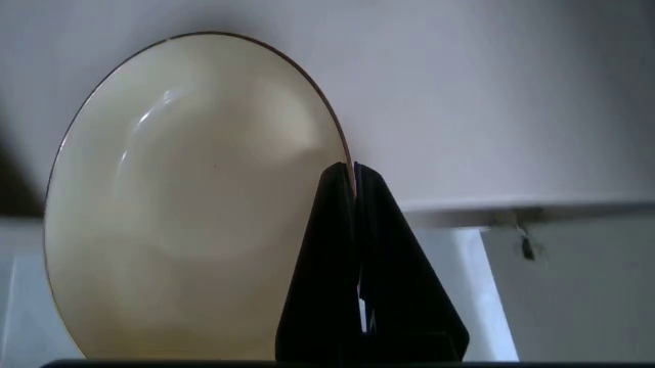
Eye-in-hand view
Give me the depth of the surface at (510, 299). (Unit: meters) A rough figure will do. I'd estimate 0.46 m.
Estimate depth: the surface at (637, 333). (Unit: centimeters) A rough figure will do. I'd say 27 cm.
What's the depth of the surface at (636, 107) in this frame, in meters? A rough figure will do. 0.20 m.
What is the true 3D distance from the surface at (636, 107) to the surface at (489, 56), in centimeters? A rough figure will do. Close to 9 cm.
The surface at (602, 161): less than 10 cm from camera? nope
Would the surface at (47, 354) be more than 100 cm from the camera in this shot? nope
